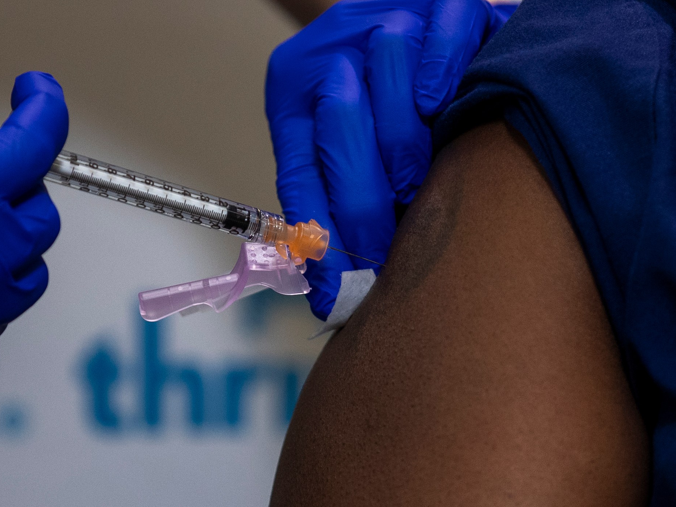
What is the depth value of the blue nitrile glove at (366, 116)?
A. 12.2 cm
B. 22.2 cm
B.
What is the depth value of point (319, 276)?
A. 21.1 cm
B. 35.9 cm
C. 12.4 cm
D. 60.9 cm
A.
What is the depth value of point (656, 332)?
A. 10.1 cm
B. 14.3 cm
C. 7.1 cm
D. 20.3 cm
B.
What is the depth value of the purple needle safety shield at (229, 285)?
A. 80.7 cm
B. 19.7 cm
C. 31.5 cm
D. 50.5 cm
B.
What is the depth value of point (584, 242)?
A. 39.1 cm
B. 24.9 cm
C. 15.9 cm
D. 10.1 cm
C.
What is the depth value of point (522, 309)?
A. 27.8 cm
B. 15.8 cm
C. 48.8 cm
B.
